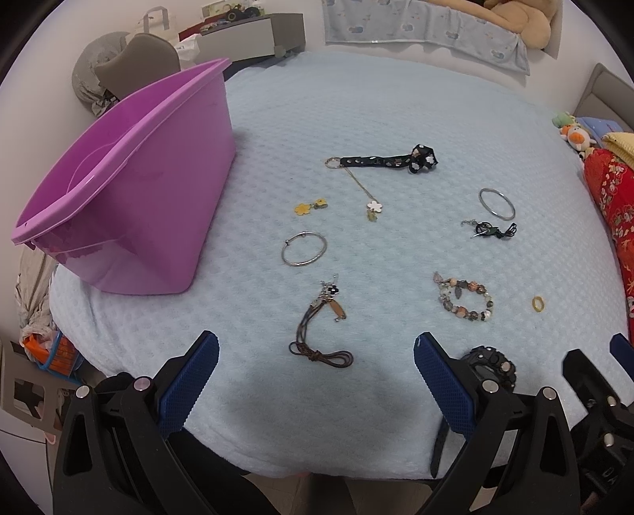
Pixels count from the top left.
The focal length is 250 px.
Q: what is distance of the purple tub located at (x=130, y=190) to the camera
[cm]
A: 14.0 cm
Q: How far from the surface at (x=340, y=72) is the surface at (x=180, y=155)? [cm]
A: 76.2 cm
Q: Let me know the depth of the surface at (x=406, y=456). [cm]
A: 15.8 cm
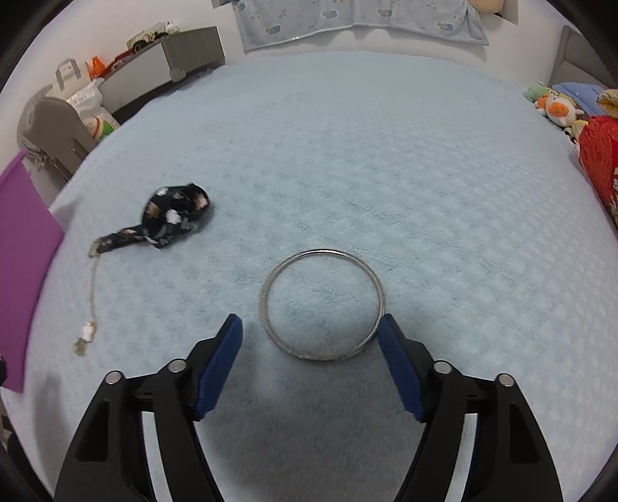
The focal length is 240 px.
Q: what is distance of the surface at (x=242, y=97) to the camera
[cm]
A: 37.1 cm
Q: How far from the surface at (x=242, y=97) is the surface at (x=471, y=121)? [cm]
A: 41.4 cm
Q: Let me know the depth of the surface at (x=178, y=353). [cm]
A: 12.3 cm
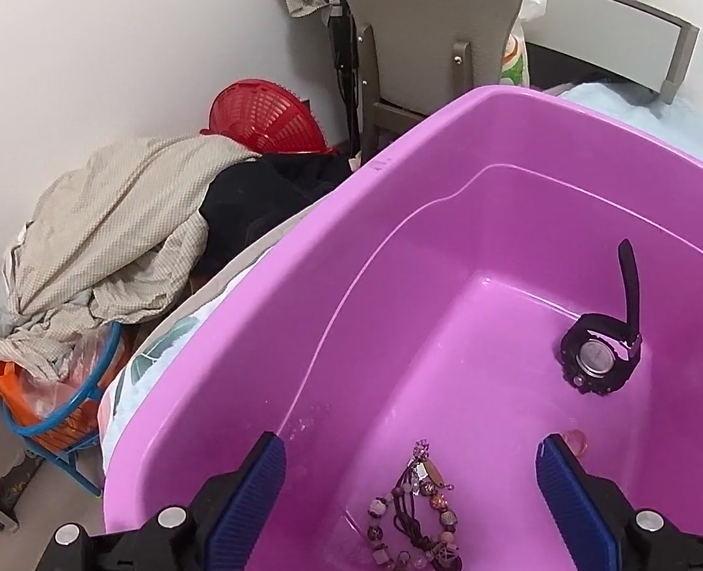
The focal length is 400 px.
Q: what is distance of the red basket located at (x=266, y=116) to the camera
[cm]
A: 89.2 cm
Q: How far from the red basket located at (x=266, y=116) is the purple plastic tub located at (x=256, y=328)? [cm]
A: 88.6 cm
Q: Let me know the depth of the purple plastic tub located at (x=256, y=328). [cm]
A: 13.5 cm
